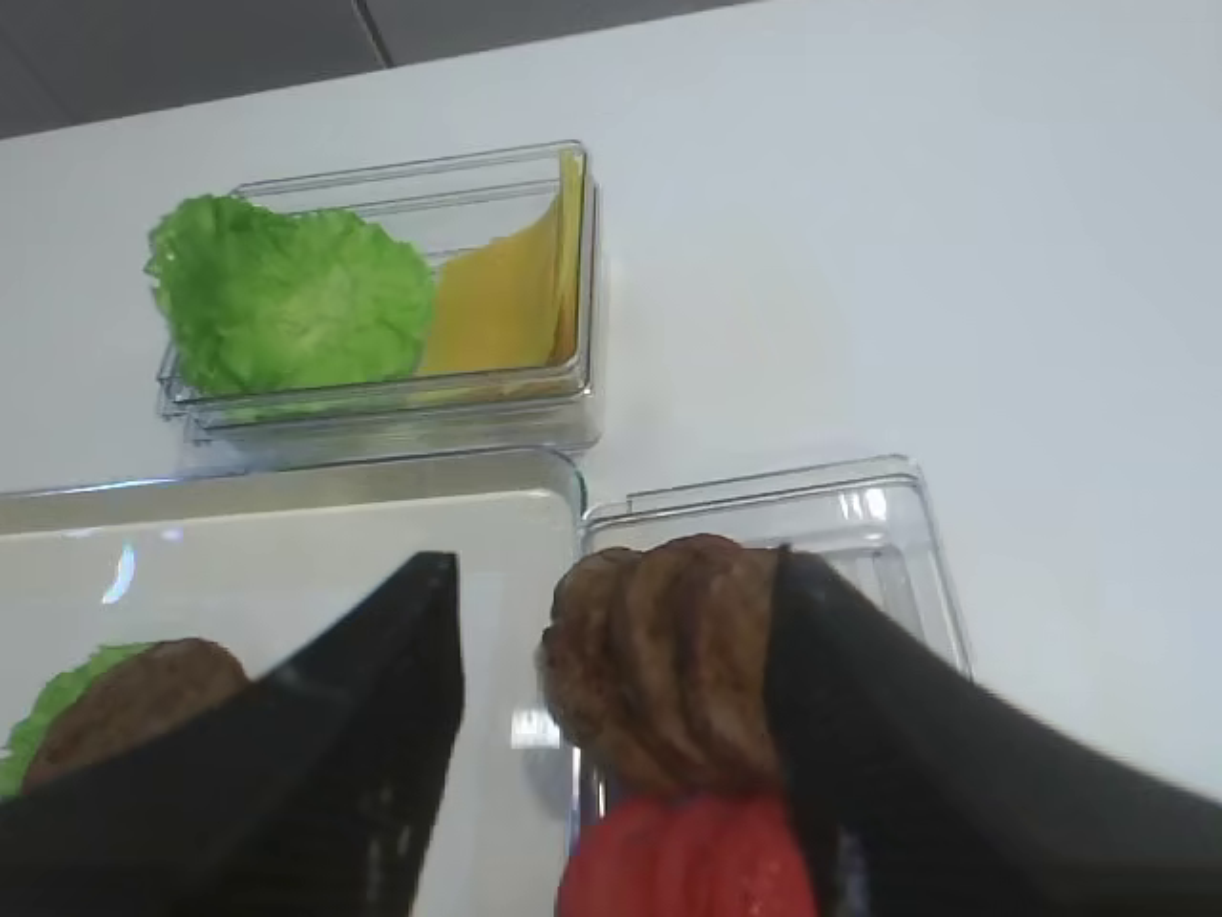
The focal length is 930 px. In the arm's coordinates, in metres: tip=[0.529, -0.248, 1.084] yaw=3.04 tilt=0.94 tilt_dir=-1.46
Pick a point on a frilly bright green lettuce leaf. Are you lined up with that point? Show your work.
Frilly bright green lettuce leaf: pixel (65, 688)
Where the gripper would land, going straight down: (805, 874)
Offset right in the image ~ -0.302 m
Offset up in the image ~ 0.074 m
Image right, in the arm's axes = (cos(yaw), sin(yaw)) = (cos(3.04), sin(3.04)) = (-0.995, 0.101)
Image up, in the arm's axes = (-sin(yaw), cos(yaw)) = (-0.101, -0.995)
Move = offset right * image right + offset up * image up = -0.302 * (-0.995, 0.101) + 0.074 * (-0.101, -0.995) = (0.293, -0.104) m
New position = tip + move = (0.529, -0.248) + (0.293, -0.104) = (0.822, -0.352) m
Length of the move = sqrt(0.293**2 + (-0.104)**2) = 0.311 m
Lined up (within 0.02 m)? 0.311 >= 0.02, so no
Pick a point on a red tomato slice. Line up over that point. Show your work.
Red tomato slice: pixel (608, 874)
Where the gripper would land, going straight down: (805, 874)
Offset right in the image ~ -0.055 m
Offset up in the image ~ -0.005 m
Image right, in the arm's axes = (cos(yaw), sin(yaw)) = (cos(3.04), sin(3.04)) = (-0.995, 0.101)
Image up, in the arm's axes = (-sin(yaw), cos(yaw)) = (-0.101, -0.995)
Move = offset right * image right + offset up * image up = -0.055 * (-0.995, 0.101) + (-0.005) * (-0.101, -0.995) = (0.055, -0.001) m
New position = tip + move = (0.529, -0.248) + (0.055, -0.001) = (0.584, -0.249) m
Length of the move = sqrt(0.055**2 + (-0.001)**2) = 0.055 m
Lined up before the move (within 0.02 m)? 0.055 >= 0.02, so no
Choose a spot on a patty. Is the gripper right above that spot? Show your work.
Patty: pixel (176, 679)
Where the gripper would land, going straight down: (805, 874)
Offset right in the image ~ -0.234 m
Offset up in the image ~ 0.070 m
Image right, in the arm's axes = (cos(yaw), sin(yaw)) = (cos(3.04), sin(3.04)) = (-0.995, 0.101)
Image up, in the arm's axes = (-sin(yaw), cos(yaw)) = (-0.101, -0.995)
Move = offset right * image right + offset up * image up = -0.234 * (-0.995, 0.101) + 0.070 * (-0.101, -0.995) = (0.226, -0.093) m
New position = tip + move = (0.529, -0.248) + (0.226, -0.093) = (0.755, -0.341) m
Length of the move = sqrt(0.226**2 + (-0.093)**2) = 0.244 m
Lined up (within 0.02 m)? 0.244 >= 0.02, so no
